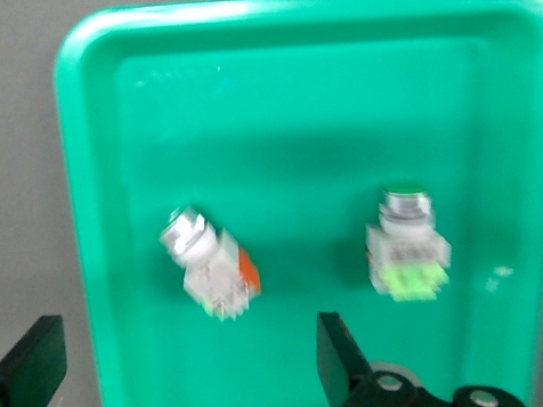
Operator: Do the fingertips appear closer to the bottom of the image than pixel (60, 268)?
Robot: Yes.
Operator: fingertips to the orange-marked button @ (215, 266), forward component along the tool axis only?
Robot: 0.085 metres forward.
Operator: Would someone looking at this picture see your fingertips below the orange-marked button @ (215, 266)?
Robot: Yes.
